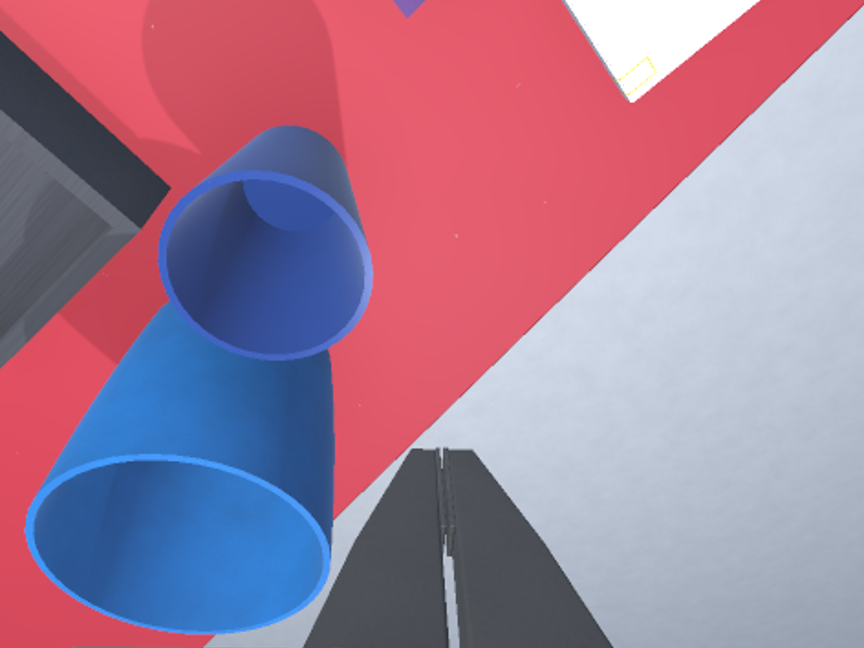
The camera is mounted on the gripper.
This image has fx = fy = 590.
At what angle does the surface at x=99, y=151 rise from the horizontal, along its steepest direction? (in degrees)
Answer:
90
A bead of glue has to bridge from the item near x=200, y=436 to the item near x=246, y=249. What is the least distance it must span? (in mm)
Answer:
20
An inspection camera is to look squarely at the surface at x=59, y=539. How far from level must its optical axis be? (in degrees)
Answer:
0
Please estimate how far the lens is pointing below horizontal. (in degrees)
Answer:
56
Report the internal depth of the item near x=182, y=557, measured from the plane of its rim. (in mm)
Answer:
126
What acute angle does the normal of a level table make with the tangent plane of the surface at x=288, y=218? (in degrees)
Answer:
89
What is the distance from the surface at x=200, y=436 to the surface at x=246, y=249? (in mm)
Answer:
95
